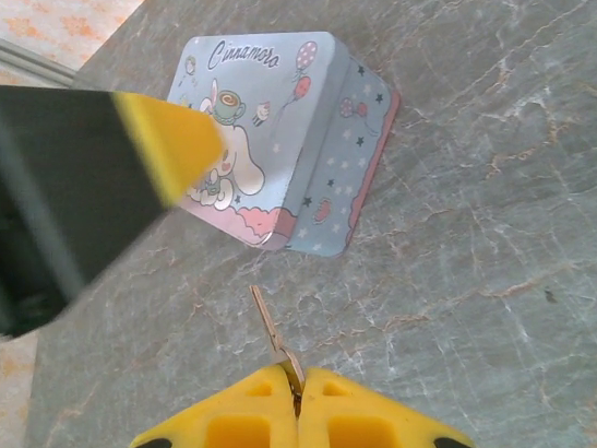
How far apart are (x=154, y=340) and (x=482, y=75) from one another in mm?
384

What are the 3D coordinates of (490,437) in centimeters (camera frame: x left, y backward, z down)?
(-9.7, -21.2, 10.8)

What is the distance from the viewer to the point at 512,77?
23.9 cm

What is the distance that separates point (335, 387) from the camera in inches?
3.19

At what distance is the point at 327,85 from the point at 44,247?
0.17 meters

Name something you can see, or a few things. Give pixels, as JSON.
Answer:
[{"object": "key", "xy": [271, 322]}]

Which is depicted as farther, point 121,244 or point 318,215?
point 318,215

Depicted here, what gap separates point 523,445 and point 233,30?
0.44 m

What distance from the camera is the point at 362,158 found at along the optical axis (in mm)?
278

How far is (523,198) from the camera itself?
223 mm

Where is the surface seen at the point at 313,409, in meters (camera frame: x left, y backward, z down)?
(-0.003, -0.072, 0.032)

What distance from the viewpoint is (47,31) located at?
2.436ft

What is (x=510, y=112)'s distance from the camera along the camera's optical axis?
236 mm

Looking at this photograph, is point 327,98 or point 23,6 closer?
point 327,98

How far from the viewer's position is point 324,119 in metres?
0.24

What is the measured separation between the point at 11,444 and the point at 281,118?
75.1cm

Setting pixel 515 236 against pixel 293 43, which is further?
pixel 293 43

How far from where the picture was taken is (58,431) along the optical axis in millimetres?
568
